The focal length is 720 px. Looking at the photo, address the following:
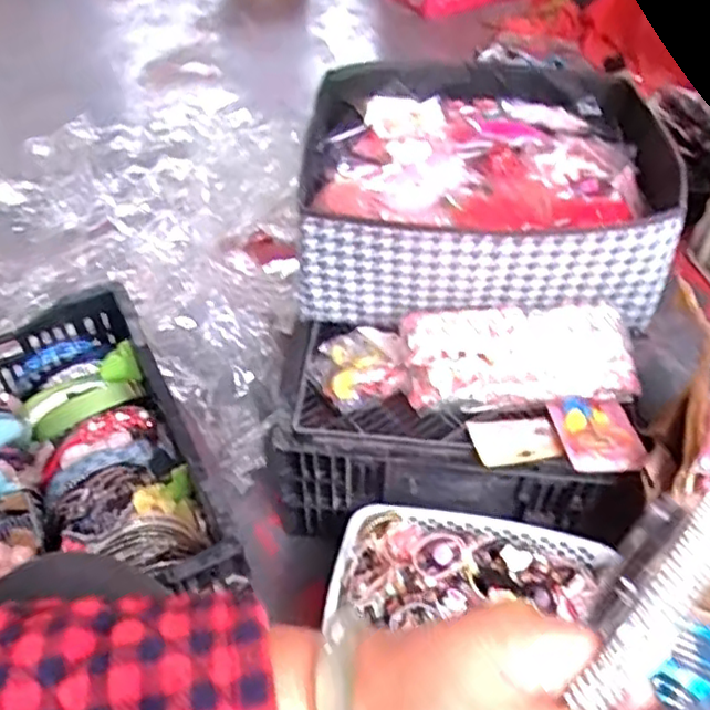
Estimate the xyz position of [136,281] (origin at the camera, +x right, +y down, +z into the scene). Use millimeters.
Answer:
(-323, -109, 1069)

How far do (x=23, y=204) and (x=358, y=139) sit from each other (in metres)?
0.718

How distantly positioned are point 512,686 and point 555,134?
0.763 m

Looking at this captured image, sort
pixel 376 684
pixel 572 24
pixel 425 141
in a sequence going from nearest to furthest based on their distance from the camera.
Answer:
pixel 376 684
pixel 425 141
pixel 572 24

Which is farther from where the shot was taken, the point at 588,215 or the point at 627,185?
the point at 627,185

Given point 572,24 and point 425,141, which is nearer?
point 425,141

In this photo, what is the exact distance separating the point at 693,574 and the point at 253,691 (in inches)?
6.32

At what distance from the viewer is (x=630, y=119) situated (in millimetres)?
877

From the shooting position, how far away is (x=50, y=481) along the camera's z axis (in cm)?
76.6

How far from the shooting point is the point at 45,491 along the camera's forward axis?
2.499 feet

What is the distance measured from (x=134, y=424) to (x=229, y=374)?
5.12 inches

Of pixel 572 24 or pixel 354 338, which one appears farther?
pixel 572 24

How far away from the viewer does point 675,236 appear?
2.406ft

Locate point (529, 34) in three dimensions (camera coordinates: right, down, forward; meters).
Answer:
(0.433, -0.795, 1.793)

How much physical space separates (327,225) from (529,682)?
0.549 meters

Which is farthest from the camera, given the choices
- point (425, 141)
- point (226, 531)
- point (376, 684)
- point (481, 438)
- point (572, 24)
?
point (572, 24)

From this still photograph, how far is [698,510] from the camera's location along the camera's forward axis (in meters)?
0.630

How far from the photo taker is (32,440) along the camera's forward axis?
0.796m

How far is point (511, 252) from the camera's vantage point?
727 mm

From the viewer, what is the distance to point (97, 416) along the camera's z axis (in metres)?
0.791

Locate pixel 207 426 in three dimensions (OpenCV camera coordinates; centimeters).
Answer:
(-19.0, 9.2, 93.1)

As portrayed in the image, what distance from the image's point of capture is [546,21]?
1.942 metres

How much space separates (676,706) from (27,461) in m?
0.725
